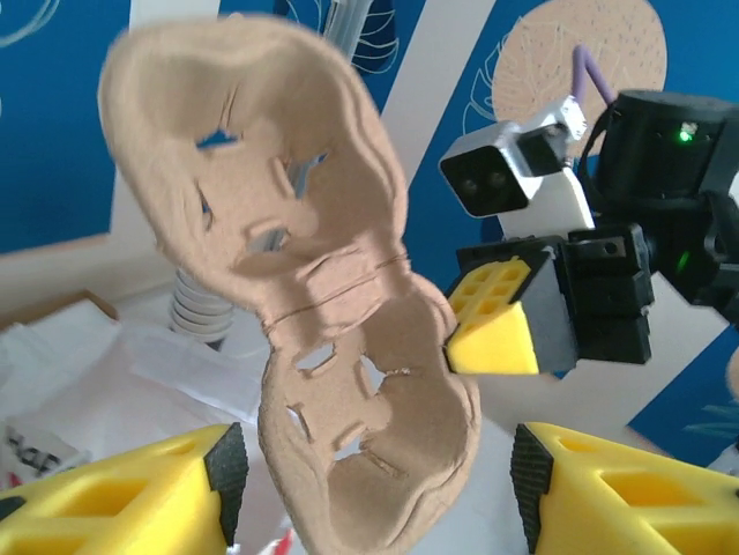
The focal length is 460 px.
Tell me the distance from the viewpoint to point <73, 400>. (in centimetres) Number only.
33.9

Camera-to-point <512, 199> range? (in centimetres) Number only.
23.5

Relative to the camera, is point <201, 339> nearer than point <410, 508>?
Nope

camera to point <580, 519> distance pls
(in centimetres) Number only.
6.4

What is the Euclidean distance between point <410, 508> and point <330, 392>? (in centimetres) Number only.
5.8

Which object has the greater depth, point <330, 392> or point <495, 71>?
point <495, 71>

